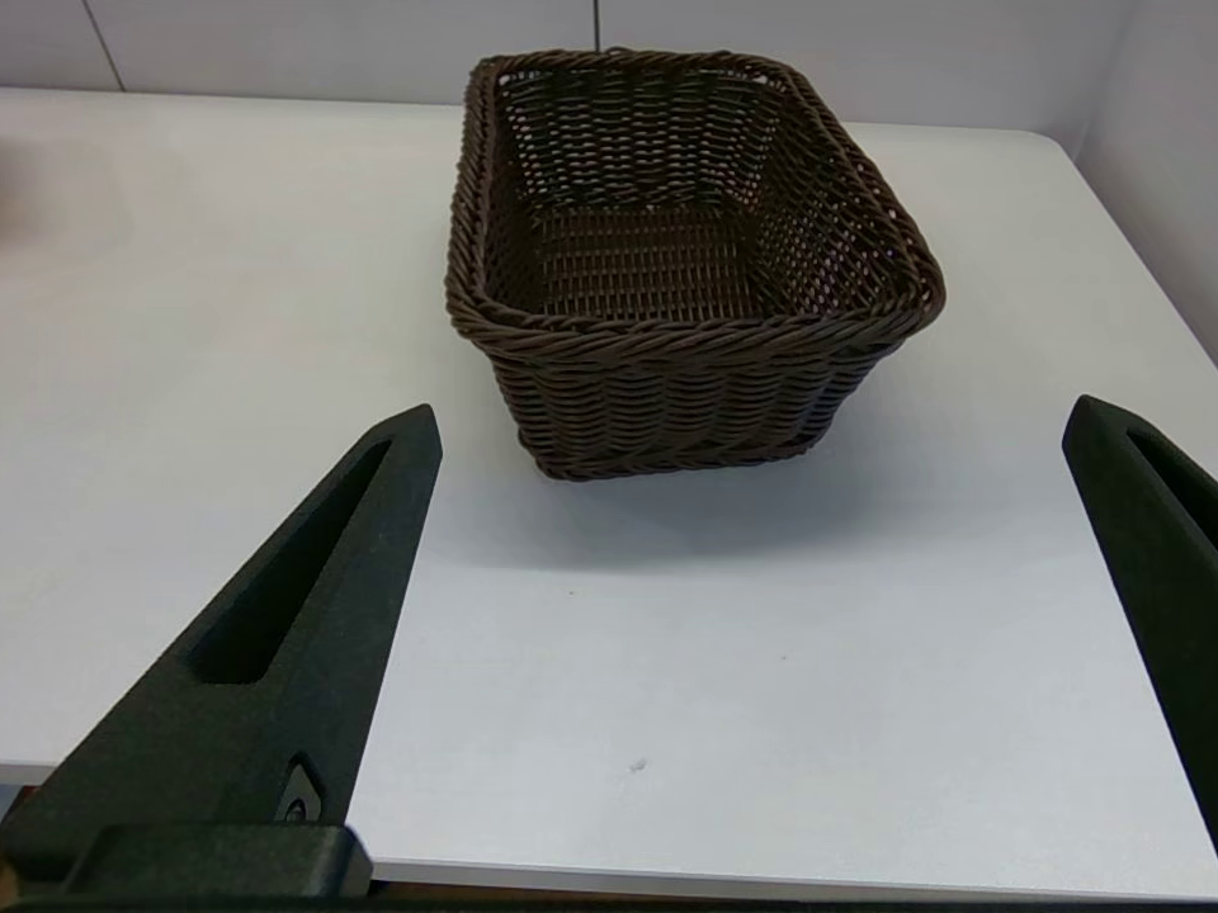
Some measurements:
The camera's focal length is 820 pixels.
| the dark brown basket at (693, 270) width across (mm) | 198 |
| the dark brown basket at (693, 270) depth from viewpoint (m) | 0.500 |
